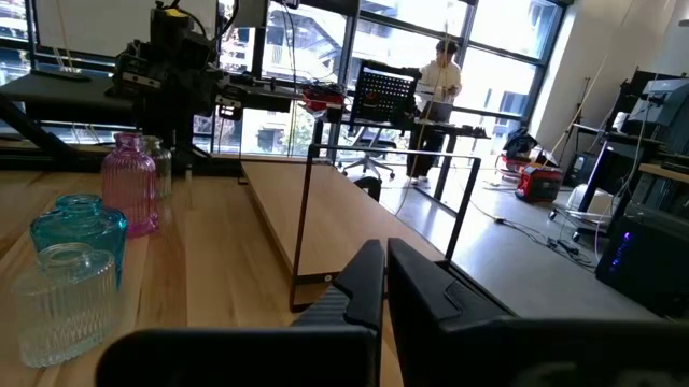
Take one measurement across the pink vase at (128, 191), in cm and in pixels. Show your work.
Actual span ≈ 13.1 cm
Edge pixels: (126, 133), (131, 237)
Span in the image = √((131 − 126)² + (237 − 133)²) = 104 px
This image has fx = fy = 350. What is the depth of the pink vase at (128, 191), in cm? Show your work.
Distance = focal length × actual span / span in the image = 350 × 13.1 / 104 = 44.1 cm
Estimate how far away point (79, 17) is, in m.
2.437
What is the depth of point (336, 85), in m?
3.084
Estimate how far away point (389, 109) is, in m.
2.605
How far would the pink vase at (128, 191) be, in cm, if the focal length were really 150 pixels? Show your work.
Distance = focal length × actual span / span in the image = 150 × 13.1 / 104 = 18.9 cm
